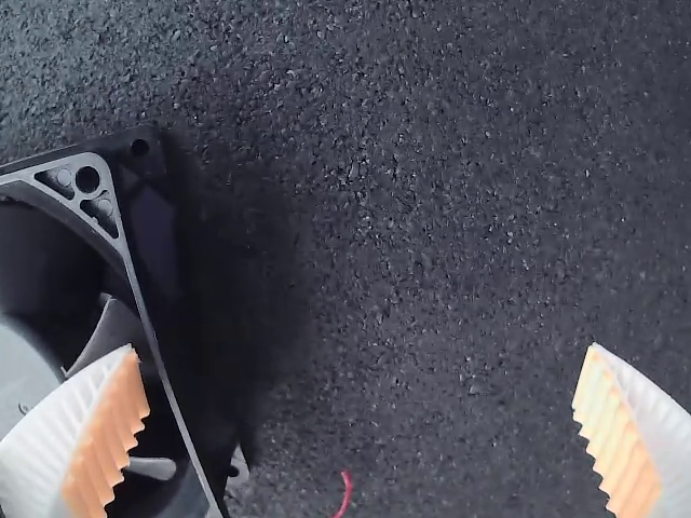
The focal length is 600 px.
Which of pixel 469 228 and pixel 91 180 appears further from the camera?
pixel 469 228

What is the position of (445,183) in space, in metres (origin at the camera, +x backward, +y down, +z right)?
(-0.123, -0.018, 0.019)

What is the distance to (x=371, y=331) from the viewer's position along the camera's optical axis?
0.441 ft

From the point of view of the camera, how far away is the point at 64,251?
102 millimetres

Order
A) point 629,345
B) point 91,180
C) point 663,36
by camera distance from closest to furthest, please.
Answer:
1. point 91,180
2. point 663,36
3. point 629,345

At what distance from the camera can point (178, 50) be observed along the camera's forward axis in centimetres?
11.2

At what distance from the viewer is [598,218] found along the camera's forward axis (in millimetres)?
126

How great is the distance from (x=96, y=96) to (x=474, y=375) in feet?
0.359

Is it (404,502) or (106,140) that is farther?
(404,502)

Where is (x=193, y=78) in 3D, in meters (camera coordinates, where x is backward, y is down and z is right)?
(-0.114, -0.040, -0.033)

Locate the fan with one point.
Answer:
(76, 270)

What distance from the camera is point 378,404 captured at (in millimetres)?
141

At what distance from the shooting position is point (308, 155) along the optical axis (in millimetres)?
120

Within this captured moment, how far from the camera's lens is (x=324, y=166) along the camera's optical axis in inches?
4.77

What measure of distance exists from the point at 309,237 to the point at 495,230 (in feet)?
0.132

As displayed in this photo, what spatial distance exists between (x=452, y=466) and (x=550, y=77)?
101mm

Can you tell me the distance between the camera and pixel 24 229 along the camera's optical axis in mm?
96

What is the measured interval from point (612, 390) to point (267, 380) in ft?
0.259
